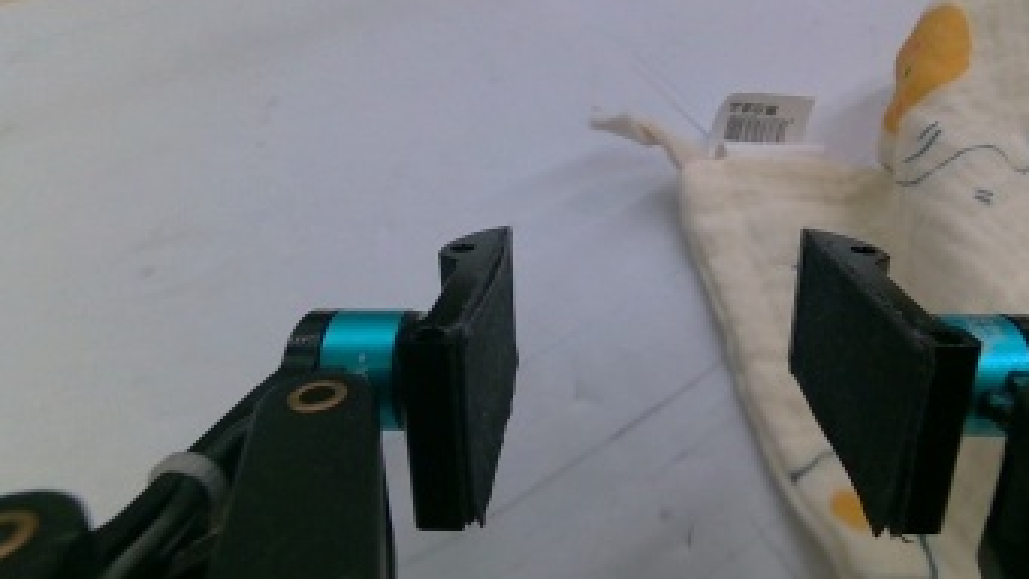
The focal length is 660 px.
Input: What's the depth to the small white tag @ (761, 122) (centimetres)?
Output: 20 centimetres
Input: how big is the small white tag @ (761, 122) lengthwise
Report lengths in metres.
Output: 0.03 metres
